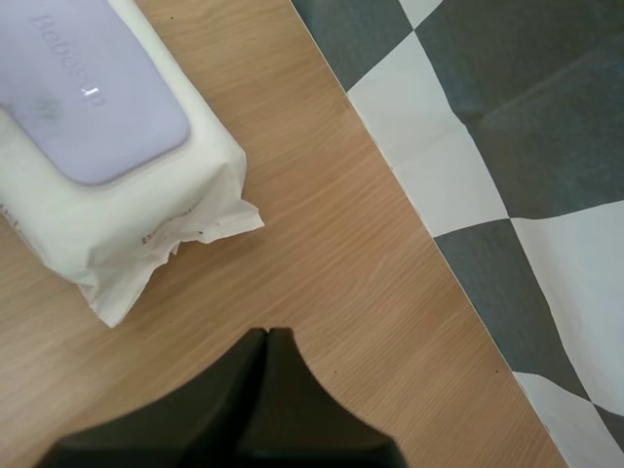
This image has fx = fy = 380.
In this image, the surface at (416, 363) is behind the surface at (601, 171) by roughly 12.9cm.
The pack near (128, 205) sits 18.8cm from the camera.
In this photo, of the surface at (181, 200) and the surface at (383, 407), the more distant one is the surface at (383, 407).
The depth of the surface at (384, 19) is 28.0cm.
The surface at (482, 362) sits 35.6cm from the camera.
By my estimate, the surface at (161, 131) is 19.7cm from the camera.
